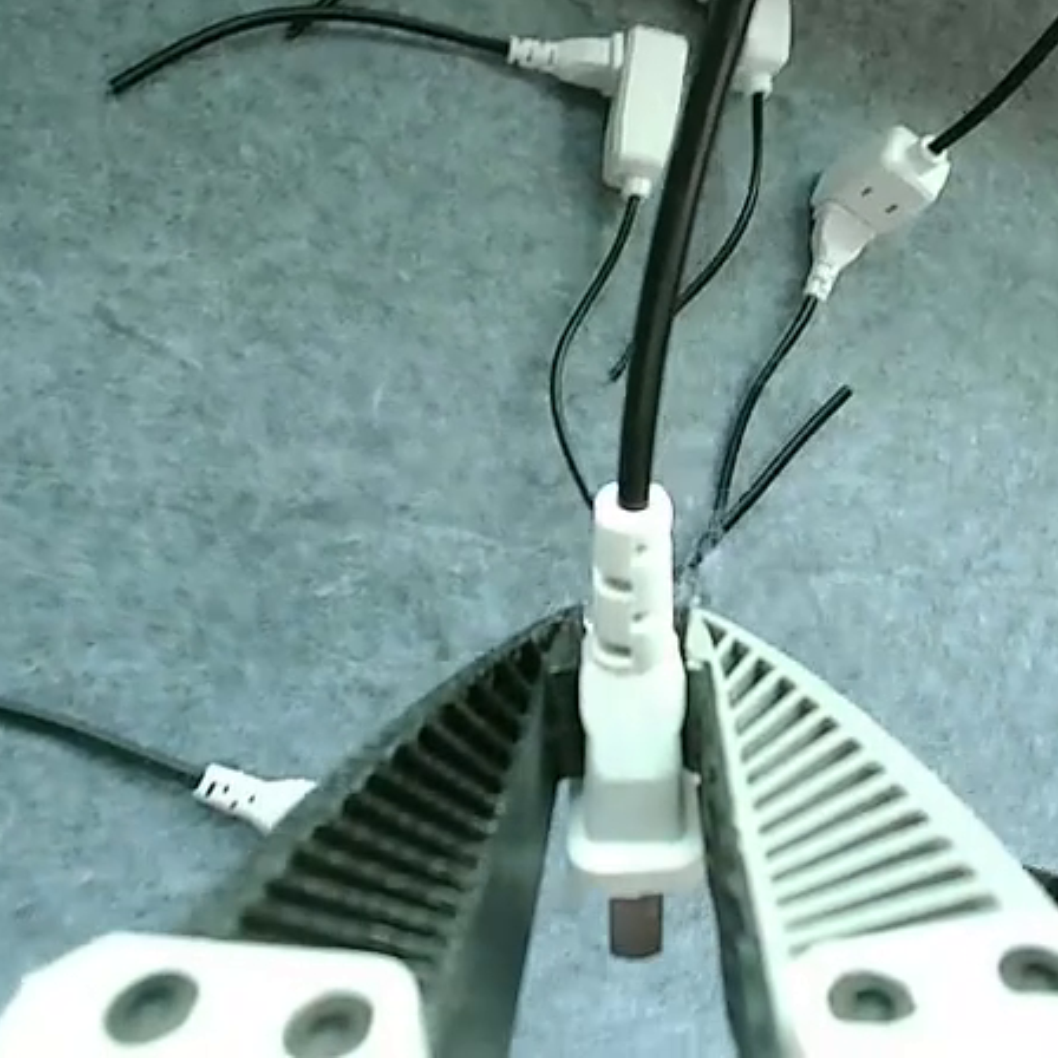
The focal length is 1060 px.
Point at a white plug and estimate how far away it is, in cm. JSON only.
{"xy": [882, 183], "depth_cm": 39.0}
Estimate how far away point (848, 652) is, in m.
0.399
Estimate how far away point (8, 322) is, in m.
0.289
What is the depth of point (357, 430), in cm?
32.7
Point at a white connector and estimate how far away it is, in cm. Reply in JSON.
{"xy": [634, 827], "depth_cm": 12.1}
